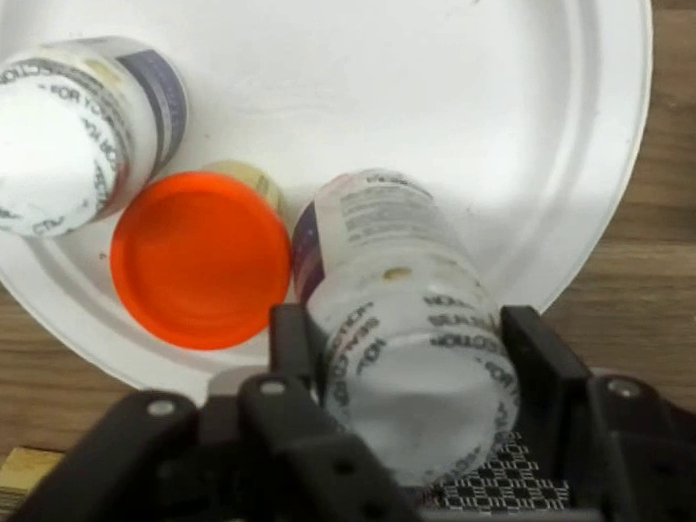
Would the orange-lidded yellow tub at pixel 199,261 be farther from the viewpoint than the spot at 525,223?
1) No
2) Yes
1
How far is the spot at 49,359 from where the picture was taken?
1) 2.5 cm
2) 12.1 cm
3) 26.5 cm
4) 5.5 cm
3
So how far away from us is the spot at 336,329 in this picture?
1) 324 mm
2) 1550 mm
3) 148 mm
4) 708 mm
3
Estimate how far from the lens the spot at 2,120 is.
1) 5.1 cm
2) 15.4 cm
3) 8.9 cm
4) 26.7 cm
2
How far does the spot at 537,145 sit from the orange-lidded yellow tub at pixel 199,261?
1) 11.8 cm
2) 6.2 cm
1
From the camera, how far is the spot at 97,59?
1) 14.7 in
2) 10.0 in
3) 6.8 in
3
